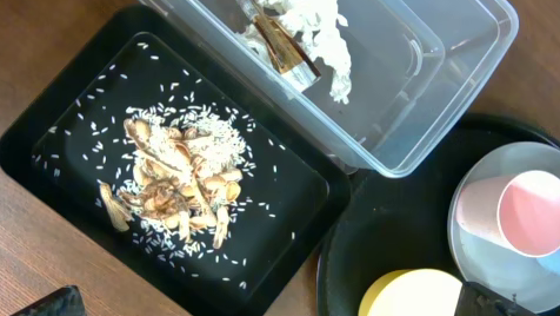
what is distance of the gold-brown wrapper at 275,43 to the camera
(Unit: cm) About 34.8 centimetres from the camera.
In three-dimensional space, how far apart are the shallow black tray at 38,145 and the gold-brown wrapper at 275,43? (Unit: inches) Looks like 9.4 inches.
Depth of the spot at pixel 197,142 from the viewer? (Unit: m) 0.370 metres or so.
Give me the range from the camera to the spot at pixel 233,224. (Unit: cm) Approximately 37.7 centimetres.
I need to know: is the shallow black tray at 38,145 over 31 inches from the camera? no
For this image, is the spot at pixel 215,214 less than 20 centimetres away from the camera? no
